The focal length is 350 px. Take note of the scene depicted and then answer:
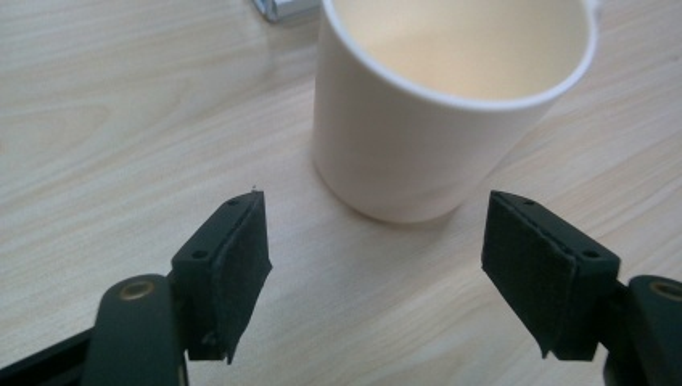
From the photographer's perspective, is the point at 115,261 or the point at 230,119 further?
the point at 230,119

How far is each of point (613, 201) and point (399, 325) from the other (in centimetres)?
13.6

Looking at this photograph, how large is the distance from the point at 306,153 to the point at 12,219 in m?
0.133

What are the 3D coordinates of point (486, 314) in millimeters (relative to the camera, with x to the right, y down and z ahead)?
(65, 54, 155)

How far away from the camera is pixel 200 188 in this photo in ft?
0.542

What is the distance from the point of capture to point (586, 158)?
19.4 cm

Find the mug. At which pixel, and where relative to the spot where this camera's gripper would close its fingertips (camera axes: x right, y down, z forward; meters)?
(451, 105), offset (0.019, -0.030, -0.024)

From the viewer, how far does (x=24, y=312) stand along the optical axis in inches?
5.42

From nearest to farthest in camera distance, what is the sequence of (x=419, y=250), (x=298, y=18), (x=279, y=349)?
(x=279, y=349)
(x=419, y=250)
(x=298, y=18)

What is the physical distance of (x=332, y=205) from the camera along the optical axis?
0.168 meters

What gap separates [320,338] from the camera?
145 millimetres

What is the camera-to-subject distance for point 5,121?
170 mm

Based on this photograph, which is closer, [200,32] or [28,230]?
[28,230]

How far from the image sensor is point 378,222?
16.8cm

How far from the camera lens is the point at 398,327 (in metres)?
0.149

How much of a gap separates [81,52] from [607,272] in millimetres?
248

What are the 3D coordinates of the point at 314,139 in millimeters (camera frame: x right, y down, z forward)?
(-12, -25, 160)

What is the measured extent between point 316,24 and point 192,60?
77 mm
